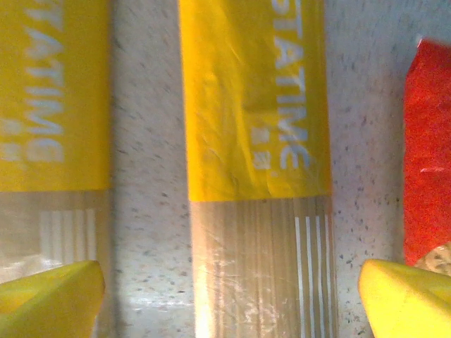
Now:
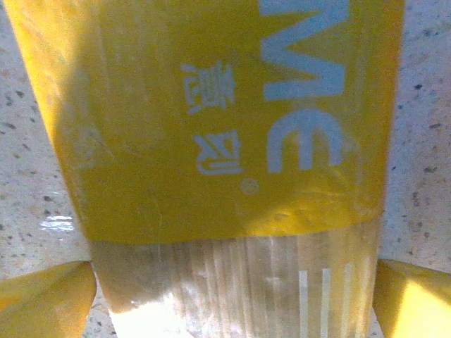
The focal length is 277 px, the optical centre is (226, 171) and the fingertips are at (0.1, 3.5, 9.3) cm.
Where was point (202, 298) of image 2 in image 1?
[249, 232]
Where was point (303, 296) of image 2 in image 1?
[297, 232]
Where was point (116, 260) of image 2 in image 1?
[210, 211]
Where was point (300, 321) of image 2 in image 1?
[296, 247]
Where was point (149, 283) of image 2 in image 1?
[223, 223]
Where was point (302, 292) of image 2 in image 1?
[297, 229]
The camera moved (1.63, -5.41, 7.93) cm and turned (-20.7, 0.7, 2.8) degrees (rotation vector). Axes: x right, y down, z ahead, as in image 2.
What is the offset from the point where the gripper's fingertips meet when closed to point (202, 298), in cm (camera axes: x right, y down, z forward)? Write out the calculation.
In image 1: (249, 232)
Lens distortion: small
Corrected for the turn = (249, 232) rotated by (20.7, -0.7, -2.8) degrees = (246, 130)
Shift in y = 130 - 298 = -168 px
Pixels from centre = 130 - 171 = -41 px
Depth = (focal length * move down - pixels from centre * move ahead) / shift = (277 * (-5.41) - (-41) * 7.93) / (-168) = (-1498.57 - (-325.13)) / (-168) = -1173.44 / (-168) = 7.0 cm
Right of the camera = (x - centre x) * depth / focal length = (202 - 226) * 7.0 / 277 = -0.6 cm
Down from the camera = (y - centre y) * depth / focal length = (298 - 171) * 7.0 / 277 = 3.2 cm
Offset = (right, down, depth) - fingertips = (-0.6, 3.2, 7.0) - (0.1, 3.5, 9.3) = (-0.7, -0.3, -2.3) cm
Between the fingers? maybe
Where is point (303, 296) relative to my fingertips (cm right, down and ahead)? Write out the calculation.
In image 1: (297, 232)
Lens distortion: small
Corrected for the turn = (297, 232) rotated by (20.7, -0.7, -2.8) degrees = (293, 127)
Shift in y = 127 - 296 = -169 px
Pixels from centre = 127 - 171 = -44 px
Depth = (focal length * move down - pixels from centre * move ahead) / shift = (277 * (-5.41) - (-44) * 7.93) / (-169) = (-1498.57 - (-348.92)) / (-169) = -1149.65 / (-169) = 6.8 cm
Right of the camera = (x - centre x) * depth / focal length = (303 - 226) * 6.8 / 277 = 1.9 cm
Down from the camera = (y - centre y) * depth / focal length = (296 - 171) * 6.8 / 277 = 3.1 cm
Offset = (right, down, depth) - fingertips = (1.9, 3.1, 6.8) - (0.1, 3.5, 9.3) = (1.8, -0.4, -2.5) cm
Between the fingers? maybe
